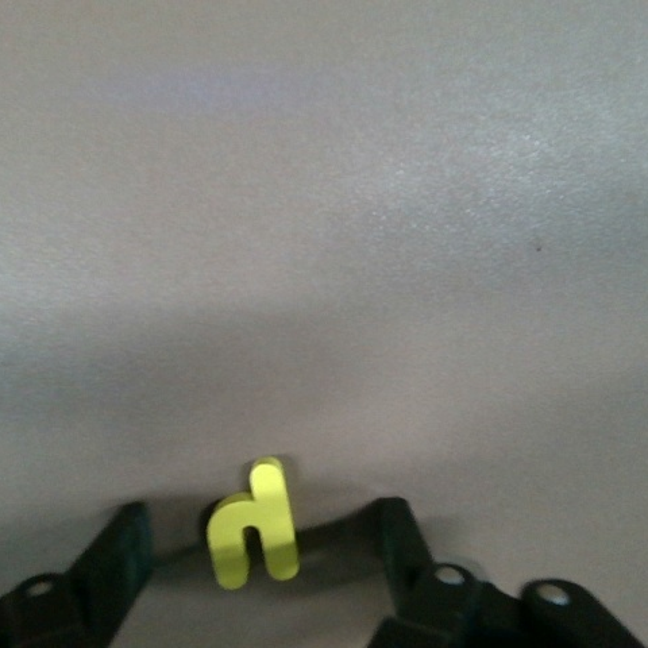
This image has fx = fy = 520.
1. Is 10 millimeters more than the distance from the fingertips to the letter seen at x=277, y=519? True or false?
false
